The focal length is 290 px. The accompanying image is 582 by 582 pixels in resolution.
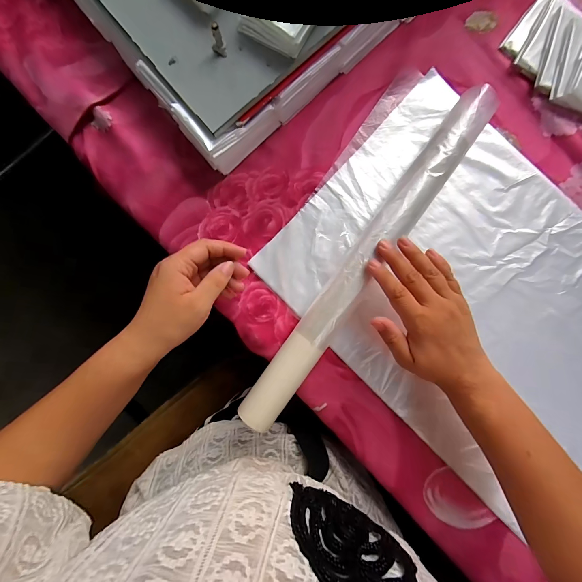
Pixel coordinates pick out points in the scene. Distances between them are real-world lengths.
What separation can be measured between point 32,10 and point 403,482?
698 millimetres

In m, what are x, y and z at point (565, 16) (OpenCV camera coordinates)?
(0.291, -0.290, 0.303)

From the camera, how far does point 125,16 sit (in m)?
0.292

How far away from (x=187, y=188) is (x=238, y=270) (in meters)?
0.137

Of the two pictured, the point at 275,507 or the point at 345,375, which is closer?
the point at 275,507

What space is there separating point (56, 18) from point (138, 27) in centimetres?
13.6

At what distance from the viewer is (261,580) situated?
0.541 feet

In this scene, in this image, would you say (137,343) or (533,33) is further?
(533,33)

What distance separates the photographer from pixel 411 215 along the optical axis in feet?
0.949

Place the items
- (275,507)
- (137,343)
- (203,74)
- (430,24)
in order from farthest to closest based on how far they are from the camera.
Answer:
1. (430,24)
2. (203,74)
3. (137,343)
4. (275,507)

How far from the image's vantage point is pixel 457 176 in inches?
12.64

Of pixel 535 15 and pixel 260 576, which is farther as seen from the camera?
pixel 535 15

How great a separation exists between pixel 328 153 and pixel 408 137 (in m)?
0.091

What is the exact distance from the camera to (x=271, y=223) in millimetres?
326

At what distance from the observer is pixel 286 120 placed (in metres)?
0.329

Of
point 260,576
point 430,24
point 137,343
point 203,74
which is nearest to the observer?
point 260,576

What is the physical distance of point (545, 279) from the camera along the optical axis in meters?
0.316

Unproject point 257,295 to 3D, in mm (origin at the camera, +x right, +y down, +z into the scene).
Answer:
(-39, 5, 329)

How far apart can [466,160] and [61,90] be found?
469 mm

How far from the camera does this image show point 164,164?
0.334 meters

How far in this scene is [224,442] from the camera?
0.366 m

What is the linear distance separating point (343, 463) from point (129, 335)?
0.993 ft

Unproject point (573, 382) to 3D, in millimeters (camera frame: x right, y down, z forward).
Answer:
(312, 101, 316)
